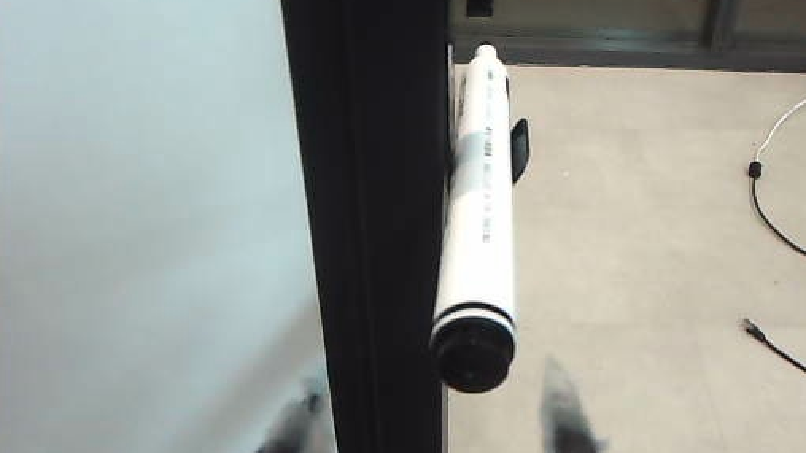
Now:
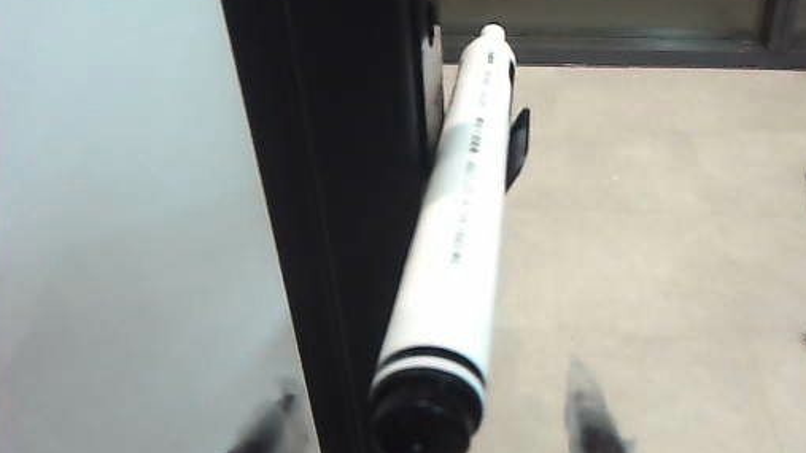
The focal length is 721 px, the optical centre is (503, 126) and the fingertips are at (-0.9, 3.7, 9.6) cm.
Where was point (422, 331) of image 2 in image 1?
[467, 291]
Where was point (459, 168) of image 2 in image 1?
[478, 168]
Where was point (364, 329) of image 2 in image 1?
[390, 326]
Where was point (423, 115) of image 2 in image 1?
[448, 129]
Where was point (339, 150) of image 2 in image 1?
[380, 157]
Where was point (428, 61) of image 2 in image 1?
[451, 84]
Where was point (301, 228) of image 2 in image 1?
[336, 222]
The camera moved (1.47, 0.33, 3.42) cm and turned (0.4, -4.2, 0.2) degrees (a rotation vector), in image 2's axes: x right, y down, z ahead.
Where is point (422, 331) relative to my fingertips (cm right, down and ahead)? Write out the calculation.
Same point in image 1: (467, 291)
Lens distortion: small
With the camera's turn undone = (467, 291) rotated by (-0.4, 4.2, -0.2) degrees = (520, 296)
Disparity in x = 520 − 422 = 98 px
Pixels from centre = 520 − 503 = 17 px
Depth = (focal length × move right − pixels from centre × move ahead) / disparity = (721 × 1.47 − 17 × 3.42) / 98 = (1059.87 − 58.14) / 98 = 1001.73 / 98 = 10.2 cm
Right of the camera = (x − centre x) × depth / focal length = (422 − 503) × 10.2 / 721 = -1.1 cm
Down from the camera = (y − centre y) × depth / focal length = (331 − 126) × 10.2 / 721 = 2.9 cm
Offset = (right, down, depth) − fingertips = (-1.1, 2.9, 10.2) − (-0.9, 3.7, 9.6) = (-0.2, -0.8, 0.6) cm
If I closed now, would that point be between the fingertips? maybe
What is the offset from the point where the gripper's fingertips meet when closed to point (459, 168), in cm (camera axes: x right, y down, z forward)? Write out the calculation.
Same point in image 1: (478, 168)
Lens distortion: small
With the camera's turn undone = (478, 168) rotated by (-0.4, 4.2, -0.2) degrees = (531, 173)
Disparity in x = 531 − 459 = 72 px
Pixels from centre = 531 − 503 = 28 px
Depth = (focal length × move right − pixels from centre × move ahead) / disparity = (721 × 1.47 − 28 × 3.42) / 72 = (1059.87 − 95.76) / 72 = 964.11 / 72 = 13.4 cm
Right of the camera = (x − centre x) × depth / focal length = (459 − 503) × 13.4 / 721 = -0.8 cm
Down from the camera = (y − centre y) × depth / focal length = (168 − 126) × 13.4 / 721 = 0.8 cm
Offset = (right, down, depth) − fingertips = (-0.8, 0.8, 13.4) − (-0.9, 3.7, 9.6) = (0.1, -2.9, 3.8) cm
If I closed now, would that point be between the fingertips? no
